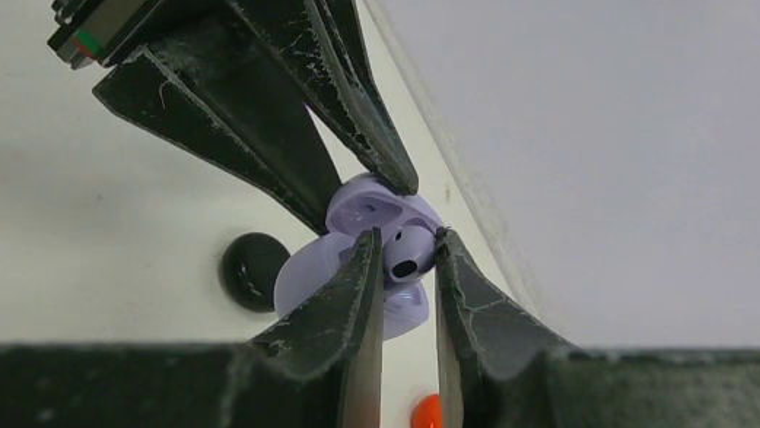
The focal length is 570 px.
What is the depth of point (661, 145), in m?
0.56
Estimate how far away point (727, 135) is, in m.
0.53
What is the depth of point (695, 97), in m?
0.54
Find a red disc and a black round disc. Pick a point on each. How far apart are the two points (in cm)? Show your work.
Red disc: pixel (426, 415), depth ≈ 38.7 cm
Black round disc: pixel (254, 257), depth ≈ 33.2 cm
Gap in the image plane ≈ 15.4 cm
Depth gap = 38.7 - 33.2 = 5.5 cm
Distance = √(gap in the image plane² + depth gap²) = √(15.4² + 5.5²) = 16.4 cm
